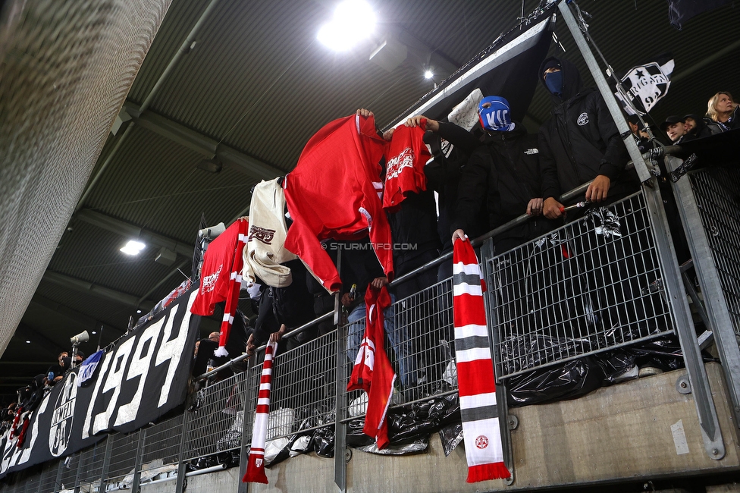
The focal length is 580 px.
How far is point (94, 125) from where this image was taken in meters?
0.33

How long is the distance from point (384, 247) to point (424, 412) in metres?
1.03

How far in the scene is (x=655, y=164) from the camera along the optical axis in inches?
95.9

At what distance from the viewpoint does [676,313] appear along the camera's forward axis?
212cm

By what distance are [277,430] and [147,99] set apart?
5.54m

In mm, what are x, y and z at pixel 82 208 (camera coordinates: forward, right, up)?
(10305, -5152, 686)

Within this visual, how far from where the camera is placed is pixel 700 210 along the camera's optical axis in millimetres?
2344

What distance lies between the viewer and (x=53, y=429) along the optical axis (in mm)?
8258

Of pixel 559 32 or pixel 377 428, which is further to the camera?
pixel 559 32

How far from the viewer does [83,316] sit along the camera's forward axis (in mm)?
14977

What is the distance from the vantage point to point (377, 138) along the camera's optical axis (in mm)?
4117

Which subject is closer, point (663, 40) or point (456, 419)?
point (456, 419)

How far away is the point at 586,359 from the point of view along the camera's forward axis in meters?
2.38

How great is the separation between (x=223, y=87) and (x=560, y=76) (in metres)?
5.19

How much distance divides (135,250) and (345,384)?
8.78m

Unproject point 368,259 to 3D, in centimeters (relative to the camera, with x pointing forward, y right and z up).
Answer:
(416, -1, -9)

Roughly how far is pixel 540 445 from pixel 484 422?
0.25 meters

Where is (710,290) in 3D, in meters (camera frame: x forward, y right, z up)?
(2.14, 1.27, -0.16)

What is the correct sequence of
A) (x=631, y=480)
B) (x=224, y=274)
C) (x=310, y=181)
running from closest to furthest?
(x=631, y=480)
(x=310, y=181)
(x=224, y=274)

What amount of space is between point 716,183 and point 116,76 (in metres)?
2.86

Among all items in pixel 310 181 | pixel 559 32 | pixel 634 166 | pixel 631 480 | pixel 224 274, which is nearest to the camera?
pixel 631 480

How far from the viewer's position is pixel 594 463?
88.7 inches

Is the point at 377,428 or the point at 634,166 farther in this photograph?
the point at 377,428
